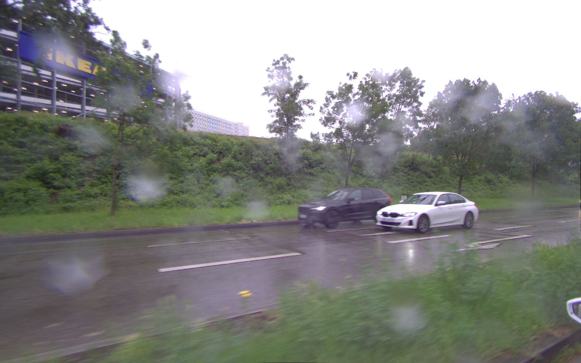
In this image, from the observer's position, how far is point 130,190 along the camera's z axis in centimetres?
1854

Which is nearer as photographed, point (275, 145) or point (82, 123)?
point (82, 123)

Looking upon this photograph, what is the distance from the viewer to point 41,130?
2027cm

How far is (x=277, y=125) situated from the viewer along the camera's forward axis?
1078 inches

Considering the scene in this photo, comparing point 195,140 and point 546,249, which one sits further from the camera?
point 195,140

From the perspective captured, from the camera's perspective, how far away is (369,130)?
2043 cm

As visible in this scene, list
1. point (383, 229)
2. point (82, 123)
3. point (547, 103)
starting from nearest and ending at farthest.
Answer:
point (383, 229) → point (82, 123) → point (547, 103)

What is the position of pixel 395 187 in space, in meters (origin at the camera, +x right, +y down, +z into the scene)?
(10.05, 0.31, 29.02)

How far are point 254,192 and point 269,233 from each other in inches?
278

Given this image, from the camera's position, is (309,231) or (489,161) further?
(489,161)

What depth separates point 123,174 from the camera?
19.7m

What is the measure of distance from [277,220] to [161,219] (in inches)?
191

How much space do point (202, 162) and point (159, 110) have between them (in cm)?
808

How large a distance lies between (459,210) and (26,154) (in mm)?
23964

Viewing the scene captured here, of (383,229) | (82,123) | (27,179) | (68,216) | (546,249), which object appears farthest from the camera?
(82,123)

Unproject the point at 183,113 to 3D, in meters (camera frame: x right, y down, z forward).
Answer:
(-5.29, -3.25, 14.43)

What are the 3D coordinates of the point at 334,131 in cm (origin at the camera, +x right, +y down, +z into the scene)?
(256, -306, 1822)

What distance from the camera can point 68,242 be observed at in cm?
1006

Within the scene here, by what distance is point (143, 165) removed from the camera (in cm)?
2022

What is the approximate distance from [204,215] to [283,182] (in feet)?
41.3

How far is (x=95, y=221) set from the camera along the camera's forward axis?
37.1 feet

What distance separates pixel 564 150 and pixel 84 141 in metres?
44.6

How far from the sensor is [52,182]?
17.0 metres
